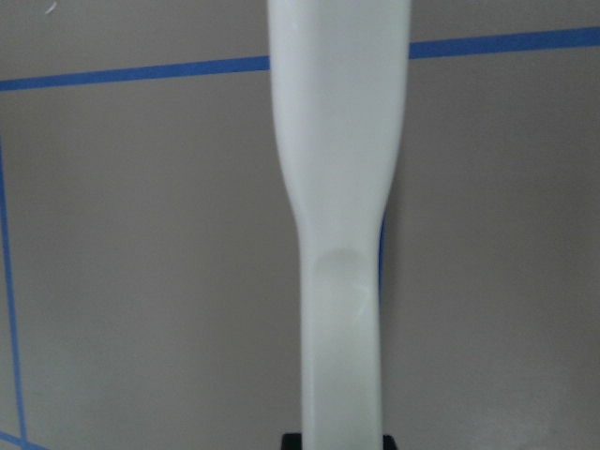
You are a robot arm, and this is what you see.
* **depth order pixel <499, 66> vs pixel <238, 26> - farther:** Pixel <238, 26>
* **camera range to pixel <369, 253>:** 14 cm
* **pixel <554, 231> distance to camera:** 26 cm
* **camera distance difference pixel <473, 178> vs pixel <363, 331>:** 15 cm
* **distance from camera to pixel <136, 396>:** 42 cm
